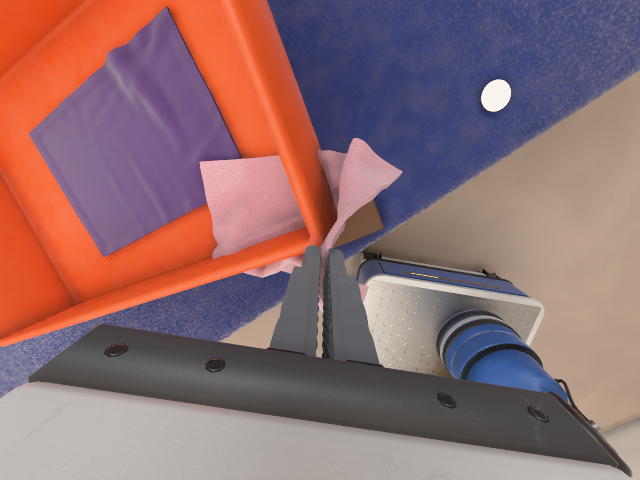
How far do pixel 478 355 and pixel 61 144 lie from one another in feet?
3.120

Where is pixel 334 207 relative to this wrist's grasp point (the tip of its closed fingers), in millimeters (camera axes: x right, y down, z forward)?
(17, -58, 137)

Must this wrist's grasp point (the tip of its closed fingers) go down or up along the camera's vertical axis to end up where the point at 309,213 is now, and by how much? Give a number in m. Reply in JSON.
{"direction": "up", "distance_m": 0.042}

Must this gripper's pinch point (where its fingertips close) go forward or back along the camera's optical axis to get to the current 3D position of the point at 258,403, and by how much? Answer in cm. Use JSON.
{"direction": "back", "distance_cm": 14.9}

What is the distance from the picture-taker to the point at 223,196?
41.6cm

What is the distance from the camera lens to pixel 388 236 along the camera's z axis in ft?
3.319

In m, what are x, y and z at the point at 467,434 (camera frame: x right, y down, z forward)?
(0.033, 0.043, 0.060)

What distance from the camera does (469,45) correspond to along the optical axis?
474mm

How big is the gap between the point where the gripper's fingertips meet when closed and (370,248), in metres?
0.841

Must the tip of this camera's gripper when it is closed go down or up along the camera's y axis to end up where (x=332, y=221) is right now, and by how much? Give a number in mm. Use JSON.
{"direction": "up", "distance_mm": 38}

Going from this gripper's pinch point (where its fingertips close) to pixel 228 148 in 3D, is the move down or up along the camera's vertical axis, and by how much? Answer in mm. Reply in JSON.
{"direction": "up", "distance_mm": 151}

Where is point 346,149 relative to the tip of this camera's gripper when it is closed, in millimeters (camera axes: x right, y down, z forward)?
(50, -193, 320)

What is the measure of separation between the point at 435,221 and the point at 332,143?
62.6 cm

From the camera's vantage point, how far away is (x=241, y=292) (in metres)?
0.622

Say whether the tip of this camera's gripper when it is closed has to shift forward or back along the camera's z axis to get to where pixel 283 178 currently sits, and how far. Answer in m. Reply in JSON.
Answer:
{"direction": "forward", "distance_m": 0.182}

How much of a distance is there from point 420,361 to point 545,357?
0.724 m

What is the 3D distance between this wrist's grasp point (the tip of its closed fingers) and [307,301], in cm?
8.6

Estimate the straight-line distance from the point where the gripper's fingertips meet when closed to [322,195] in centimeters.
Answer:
12.2

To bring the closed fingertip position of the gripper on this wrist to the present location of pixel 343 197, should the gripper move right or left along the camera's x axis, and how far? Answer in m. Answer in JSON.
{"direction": "right", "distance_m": 0.021}

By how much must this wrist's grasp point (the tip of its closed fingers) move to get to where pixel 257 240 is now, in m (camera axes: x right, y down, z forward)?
(-0.096, -0.016, 0.201)
